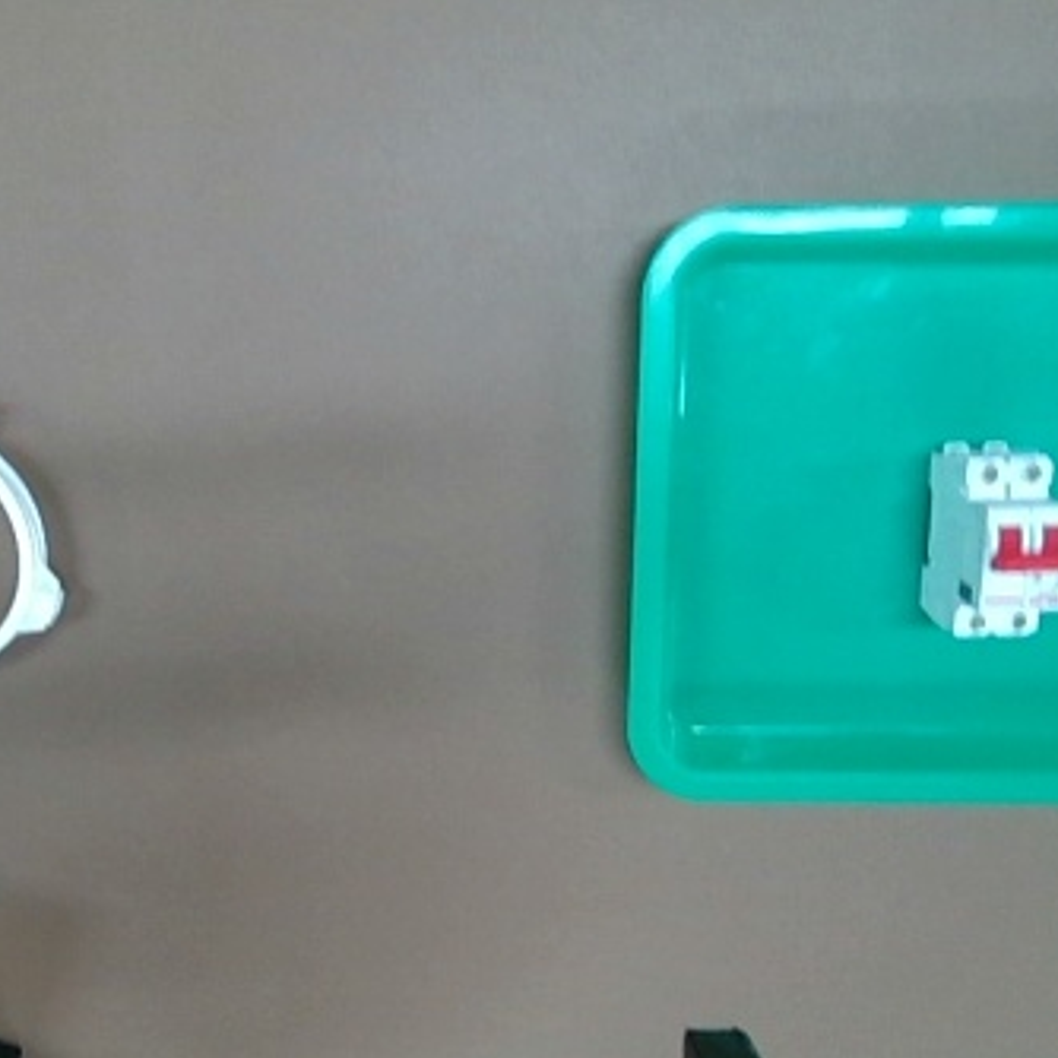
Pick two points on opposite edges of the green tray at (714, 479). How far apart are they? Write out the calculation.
Physical size ≈ 26.5 cm
Edges: (1018, 204), (1018, 803)
Size in pixels = 803 - 204 = 599 px
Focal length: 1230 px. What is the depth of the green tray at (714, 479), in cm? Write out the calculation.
Depth = focal length · physical size / size in pixels = 1230 · 26.5 / 599 = 54.4 cm
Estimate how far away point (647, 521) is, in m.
0.540
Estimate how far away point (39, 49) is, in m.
0.525
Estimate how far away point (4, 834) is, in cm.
61.9
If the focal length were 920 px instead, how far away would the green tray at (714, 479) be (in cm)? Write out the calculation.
Depth = focal length · physical size / size in pixels = 920 · 26.5 / 599 = 40.7 cm
